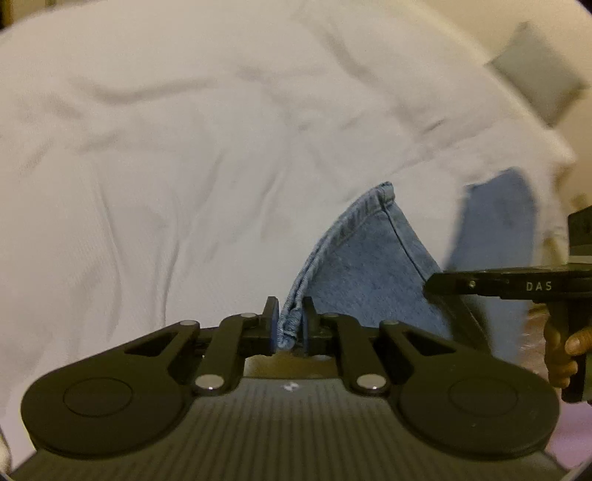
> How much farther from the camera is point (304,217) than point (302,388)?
11.0in.
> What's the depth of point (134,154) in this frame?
11.3in.
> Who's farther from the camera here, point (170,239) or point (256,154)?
Point (256,154).
